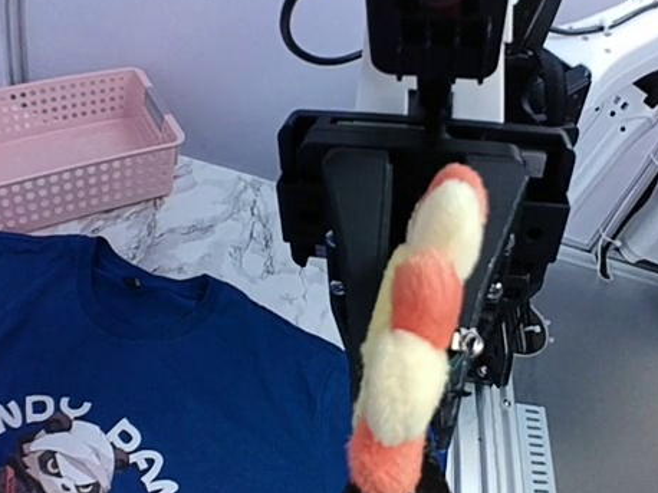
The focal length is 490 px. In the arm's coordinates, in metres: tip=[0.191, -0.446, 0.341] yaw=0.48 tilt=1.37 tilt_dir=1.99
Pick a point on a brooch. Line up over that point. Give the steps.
Brooch: pixel (414, 325)
Going straight down, the gripper lands: below the picture
Offset right in the picture ~ -0.012 m
Offset up in the picture ~ -0.001 m
Picture right, in the arm's axes = (cos(yaw), sin(yaw)) = (cos(0.48), sin(0.48)) = (0.887, 0.462)
Picture up, in the arm's axes = (-sin(yaw), cos(yaw)) = (-0.462, 0.887)
Move = offset right * picture right + offset up * picture up = -0.012 * (0.887, 0.462) + (-0.001) * (-0.462, 0.887) = (-0.010, -0.006) m
New position = tip + move = (0.191, -0.446) + (-0.010, -0.006) = (0.181, -0.452) m
Length of the move = sqrt((-0.010)**2 + (-0.006)**2) = 0.012 m
Lined up already (within 0.02 m)? 0.012 < 0.02, so yes
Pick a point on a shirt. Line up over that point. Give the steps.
Shirt: pixel (98, 368)
Going straight down, the gripper lands: below the picture
Offset right in the picture ~ -0.179 m
Offset up in the picture ~ 0.162 m
Picture right, in the arm's axes = (cos(yaw), sin(yaw)) = (cos(0.48), sin(0.48)) = (0.887, 0.462)
Picture up, in the arm's axes = (-sin(yaw), cos(yaw)) = (-0.462, 0.887)
Move = offset right * picture right + offset up * picture up = -0.179 * (0.887, 0.462) + 0.162 * (-0.462, 0.887) = (-0.234, 0.061) m
New position = tip + move = (0.191, -0.446) + (-0.234, 0.061) = (-0.043, -0.385) m
Length of the move = sqrt((-0.234)**2 + 0.061**2) = 0.242 m
Lined up already (within 0.02 m)? 0.242 >= 0.02, so no
